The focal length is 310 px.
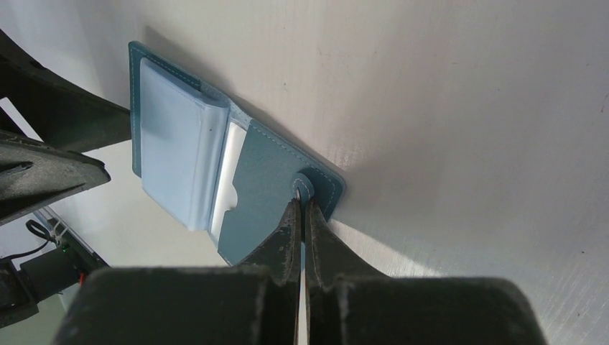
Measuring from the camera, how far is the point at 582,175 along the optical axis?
0.288 feet

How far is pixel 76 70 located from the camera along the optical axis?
10.95 inches

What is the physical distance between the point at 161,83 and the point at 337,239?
0.457 feet

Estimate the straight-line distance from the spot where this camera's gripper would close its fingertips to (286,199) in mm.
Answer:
14

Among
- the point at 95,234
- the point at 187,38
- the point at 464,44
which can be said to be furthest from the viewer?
the point at 95,234

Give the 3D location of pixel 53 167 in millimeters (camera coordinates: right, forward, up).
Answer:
(-138, 166, 3)

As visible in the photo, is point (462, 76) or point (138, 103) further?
point (138, 103)

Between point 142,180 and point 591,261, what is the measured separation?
244mm

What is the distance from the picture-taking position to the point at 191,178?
0.612 feet

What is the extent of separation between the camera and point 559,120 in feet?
0.286

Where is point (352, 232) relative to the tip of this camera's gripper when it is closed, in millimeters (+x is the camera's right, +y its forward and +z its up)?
(23, -4, -11)

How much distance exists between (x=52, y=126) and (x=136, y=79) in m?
0.088

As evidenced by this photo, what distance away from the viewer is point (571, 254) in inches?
3.77

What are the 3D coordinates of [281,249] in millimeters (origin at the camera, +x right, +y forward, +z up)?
(-7, 88, -22)

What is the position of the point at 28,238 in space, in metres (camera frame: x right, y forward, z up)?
(-0.626, 0.687, -0.147)

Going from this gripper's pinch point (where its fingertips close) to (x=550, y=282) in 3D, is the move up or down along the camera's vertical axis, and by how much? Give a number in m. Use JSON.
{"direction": "down", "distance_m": 0.019}

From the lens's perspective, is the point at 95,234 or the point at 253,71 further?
the point at 95,234

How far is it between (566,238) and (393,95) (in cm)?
7.1

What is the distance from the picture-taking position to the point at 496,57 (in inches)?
3.59

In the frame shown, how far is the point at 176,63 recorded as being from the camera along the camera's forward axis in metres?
0.185

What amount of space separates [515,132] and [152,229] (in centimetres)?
29.4

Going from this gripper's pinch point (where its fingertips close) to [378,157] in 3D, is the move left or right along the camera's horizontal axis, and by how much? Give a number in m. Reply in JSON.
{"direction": "right", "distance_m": 0.030}

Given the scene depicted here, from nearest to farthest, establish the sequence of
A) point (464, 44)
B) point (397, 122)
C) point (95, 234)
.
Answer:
point (464, 44), point (397, 122), point (95, 234)

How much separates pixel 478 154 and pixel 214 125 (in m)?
0.125

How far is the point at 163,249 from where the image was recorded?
29.0 centimetres

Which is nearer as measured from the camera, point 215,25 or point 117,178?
point 215,25

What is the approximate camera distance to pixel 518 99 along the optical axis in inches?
3.58
